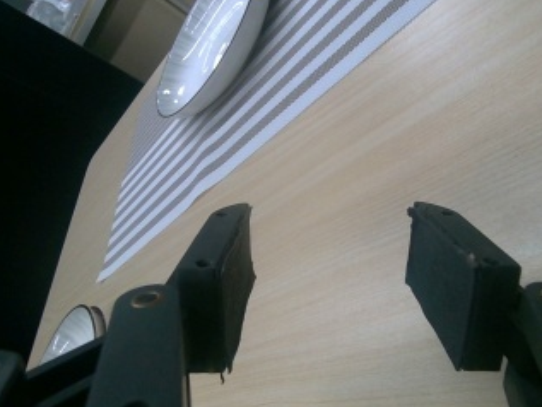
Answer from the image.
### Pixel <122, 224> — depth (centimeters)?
about 46.5 centimeters

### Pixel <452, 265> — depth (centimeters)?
about 7.2 centimeters

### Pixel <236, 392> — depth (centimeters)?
about 19.9 centimeters

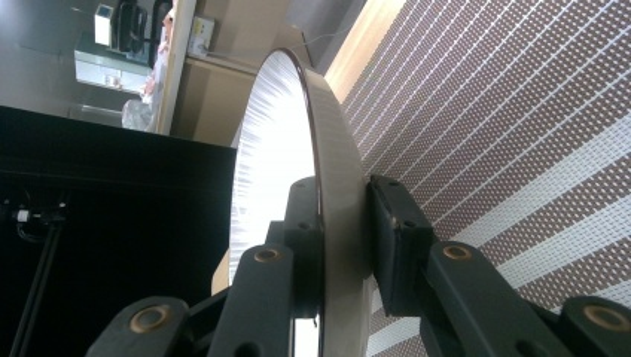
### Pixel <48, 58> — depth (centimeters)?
about 345.7 centimeters

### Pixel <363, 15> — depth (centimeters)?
about 26.3 centimeters

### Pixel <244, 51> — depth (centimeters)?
about 148.2 centimeters

